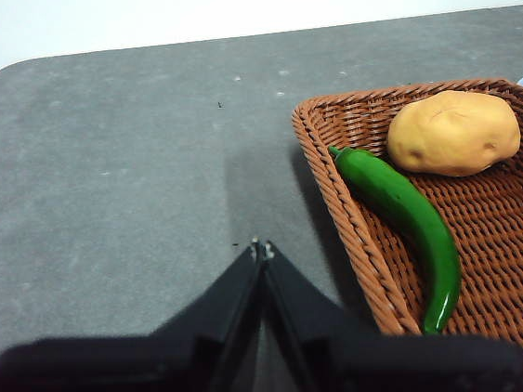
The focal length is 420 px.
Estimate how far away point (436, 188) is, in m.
0.324
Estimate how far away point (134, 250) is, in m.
0.310
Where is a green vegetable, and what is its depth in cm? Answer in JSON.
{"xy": [389, 194], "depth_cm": 27.7}
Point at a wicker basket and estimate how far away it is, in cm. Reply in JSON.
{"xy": [497, 210], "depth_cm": 29.9}
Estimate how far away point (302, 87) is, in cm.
54.1
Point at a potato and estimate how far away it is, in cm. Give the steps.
Pixel: (451, 132)
Edges: (450, 174), (457, 91)
Apparent size = √((457 - 450)² + (174 - 91)²) = 83 px
Real size ≈ 6.4 cm
Depth = focal length · real size / apparent size = 420 · 6.4 / 83 = 32.4 cm
